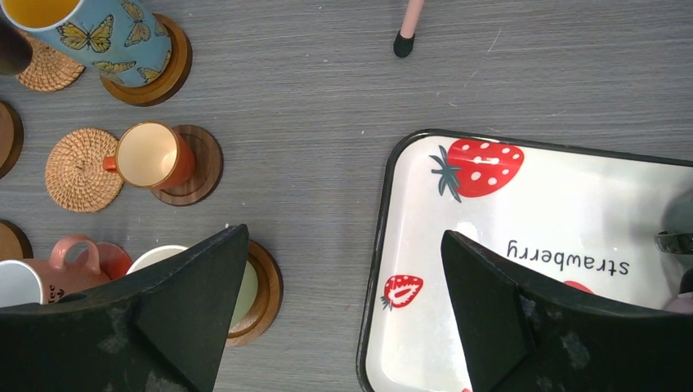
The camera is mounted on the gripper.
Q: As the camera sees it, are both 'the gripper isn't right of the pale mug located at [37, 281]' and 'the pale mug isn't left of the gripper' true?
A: no
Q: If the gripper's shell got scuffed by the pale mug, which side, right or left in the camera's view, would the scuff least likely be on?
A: right
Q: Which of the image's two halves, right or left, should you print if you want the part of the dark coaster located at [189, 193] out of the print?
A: right
